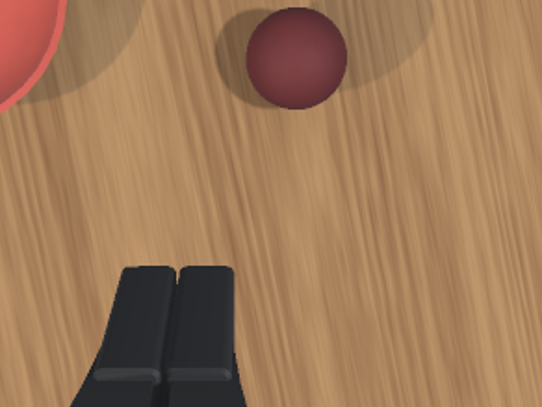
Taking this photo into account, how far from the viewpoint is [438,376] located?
44.0 cm

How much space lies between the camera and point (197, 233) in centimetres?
41.2

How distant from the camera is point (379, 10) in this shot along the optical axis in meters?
0.440

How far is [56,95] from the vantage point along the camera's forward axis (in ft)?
1.304

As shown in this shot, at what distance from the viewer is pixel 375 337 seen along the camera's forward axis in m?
0.432

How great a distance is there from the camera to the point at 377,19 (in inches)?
17.31

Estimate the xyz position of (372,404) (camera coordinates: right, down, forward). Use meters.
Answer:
(0.046, 0.091, 0.430)

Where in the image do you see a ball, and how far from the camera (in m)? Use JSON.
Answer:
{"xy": [296, 58], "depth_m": 0.384}

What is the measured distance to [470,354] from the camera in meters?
0.445

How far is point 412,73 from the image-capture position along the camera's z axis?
44.3 cm
